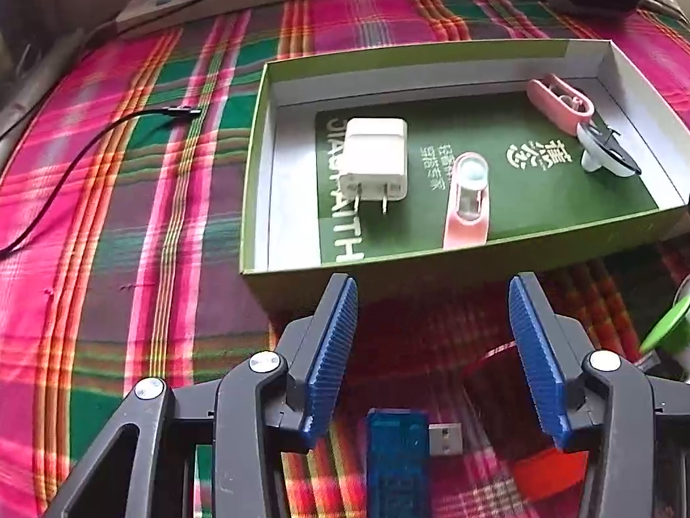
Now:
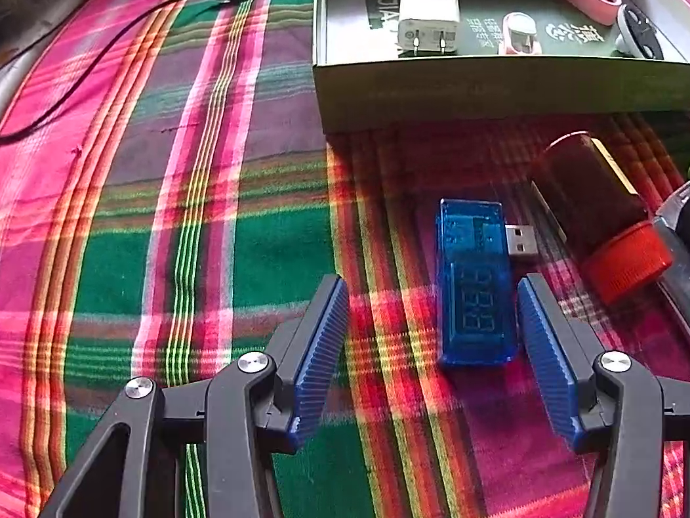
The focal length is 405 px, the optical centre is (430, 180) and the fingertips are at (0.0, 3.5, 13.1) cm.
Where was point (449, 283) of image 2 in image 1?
[374, 488]
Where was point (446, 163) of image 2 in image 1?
[384, 349]
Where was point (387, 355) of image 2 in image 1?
out of view
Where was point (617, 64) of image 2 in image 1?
[569, 233]
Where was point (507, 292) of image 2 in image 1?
[426, 495]
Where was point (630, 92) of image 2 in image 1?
[588, 246]
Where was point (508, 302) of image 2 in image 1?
[427, 504]
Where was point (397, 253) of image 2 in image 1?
[334, 444]
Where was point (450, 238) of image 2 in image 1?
[377, 442]
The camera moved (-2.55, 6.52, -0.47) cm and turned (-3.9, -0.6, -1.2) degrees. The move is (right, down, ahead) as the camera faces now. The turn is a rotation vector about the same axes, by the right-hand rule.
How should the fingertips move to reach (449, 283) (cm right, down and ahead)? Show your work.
In image 1: (374, 488)
Lens distortion: too large to triangulate
Depth ≈ 11.8 cm
Right of the camera = (x − centre x) × depth / focal length = (449 − 430) × 11.8 / 405 = 0.6 cm
Down from the camera = (y − centre y) × depth / focal length = (283 − 180) × 11.8 / 405 = 3.0 cm
Offset = (right, down, depth) − fingertips = (0.6, 3.0, 11.8) − (0.0, 3.5, 13.1) = (0.6, -0.5, -1.3) cm
Is that point where the fingertips would close? yes
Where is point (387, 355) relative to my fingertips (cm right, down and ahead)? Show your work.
In image 1: out of view, so can't triangulate
Depth ≈ 11.6 cm
Right of the camera ≈ -1.3 cm
Down from the camera ≈ 5.4 cm
Offset = (right, down, depth) − fingertips = (-1.3, 5.4, 11.6) − (0.0, 3.5, 13.1) = (-1.3, 1.9, -1.5) cm
Is that point where the fingertips would close? maybe
